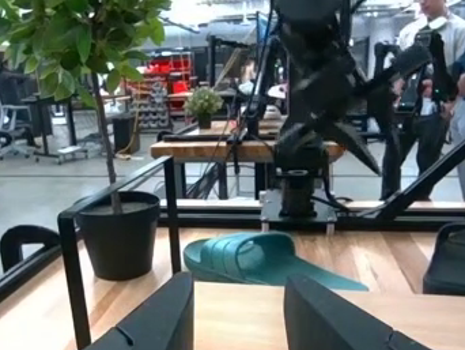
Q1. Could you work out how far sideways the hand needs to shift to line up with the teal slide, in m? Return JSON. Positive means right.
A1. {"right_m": 0.046}

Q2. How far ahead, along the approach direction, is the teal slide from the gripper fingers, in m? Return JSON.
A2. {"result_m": 0.402}

